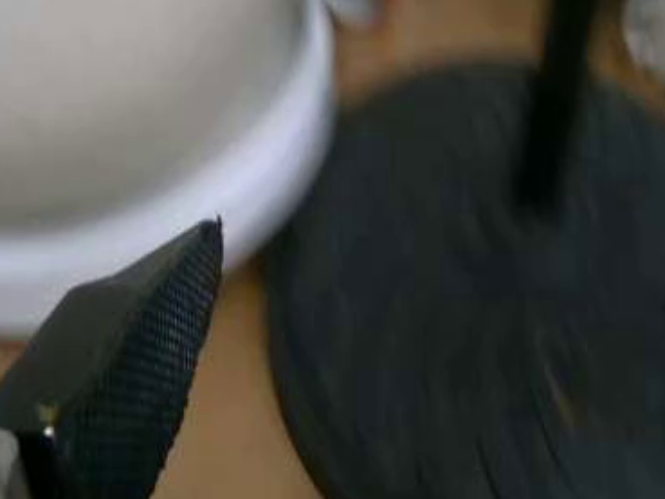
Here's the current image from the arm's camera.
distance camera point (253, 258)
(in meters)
0.504 m
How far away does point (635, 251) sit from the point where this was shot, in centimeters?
40.7 cm
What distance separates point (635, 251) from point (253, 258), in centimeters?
30.4 cm
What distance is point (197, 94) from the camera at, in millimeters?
366 mm
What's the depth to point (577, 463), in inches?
13.4 in
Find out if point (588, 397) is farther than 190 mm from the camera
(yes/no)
yes
